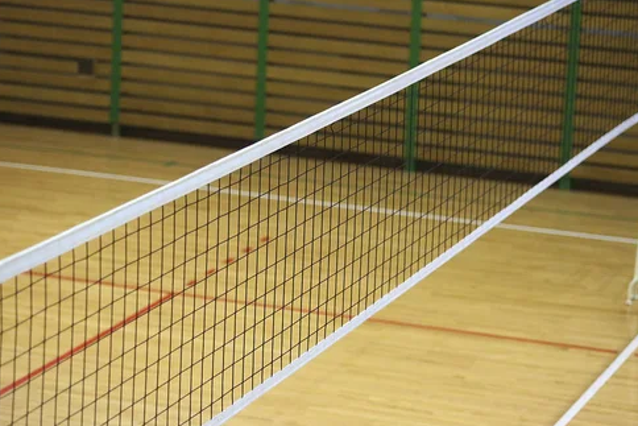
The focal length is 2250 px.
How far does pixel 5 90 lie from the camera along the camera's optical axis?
21855 mm

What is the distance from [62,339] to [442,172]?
26.9ft

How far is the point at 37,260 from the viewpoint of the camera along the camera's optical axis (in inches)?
257

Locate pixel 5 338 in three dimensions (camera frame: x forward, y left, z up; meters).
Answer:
(12.43, 1.73, -0.69)

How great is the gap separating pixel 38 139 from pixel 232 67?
1921mm

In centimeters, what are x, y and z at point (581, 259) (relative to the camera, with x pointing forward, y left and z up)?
(1588, -185, -33)

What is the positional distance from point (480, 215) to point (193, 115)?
16.6 ft

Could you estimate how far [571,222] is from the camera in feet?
57.7

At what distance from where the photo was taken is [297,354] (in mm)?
12464

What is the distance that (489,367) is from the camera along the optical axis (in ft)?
40.3

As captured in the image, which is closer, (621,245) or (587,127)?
(621,245)

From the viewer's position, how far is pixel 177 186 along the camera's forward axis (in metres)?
7.45

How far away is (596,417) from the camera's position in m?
11.2

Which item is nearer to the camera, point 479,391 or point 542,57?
point 479,391

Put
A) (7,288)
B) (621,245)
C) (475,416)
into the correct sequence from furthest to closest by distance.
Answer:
(621,245) → (7,288) → (475,416)

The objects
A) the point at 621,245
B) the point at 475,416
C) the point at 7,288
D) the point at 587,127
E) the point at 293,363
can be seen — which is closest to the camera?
the point at 293,363

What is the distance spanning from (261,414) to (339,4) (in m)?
9.80

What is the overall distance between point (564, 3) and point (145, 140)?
10.3 metres

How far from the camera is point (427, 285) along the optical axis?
1473cm

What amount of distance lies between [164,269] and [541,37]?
5528 millimetres

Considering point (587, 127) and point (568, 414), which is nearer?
point (568, 414)

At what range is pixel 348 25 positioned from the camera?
2032cm

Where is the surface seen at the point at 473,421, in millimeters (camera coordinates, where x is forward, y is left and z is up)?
(11008, -756, -1017)
